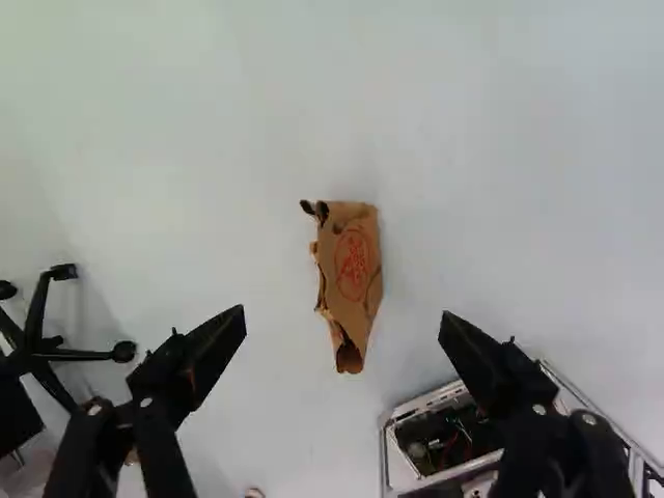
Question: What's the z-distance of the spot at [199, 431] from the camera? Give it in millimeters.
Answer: Estimated at 1038 millimeters.

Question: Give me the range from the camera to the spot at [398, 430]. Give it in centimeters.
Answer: 78.7 centimeters from the camera.

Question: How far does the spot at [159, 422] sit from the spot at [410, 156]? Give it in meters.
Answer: Close to 0.793 meters.

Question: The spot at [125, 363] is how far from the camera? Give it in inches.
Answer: Somewhere near 40.4 inches.

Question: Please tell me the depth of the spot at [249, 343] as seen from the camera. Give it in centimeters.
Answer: Its depth is about 92.5 centimeters.

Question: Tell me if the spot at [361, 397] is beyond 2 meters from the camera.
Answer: No.

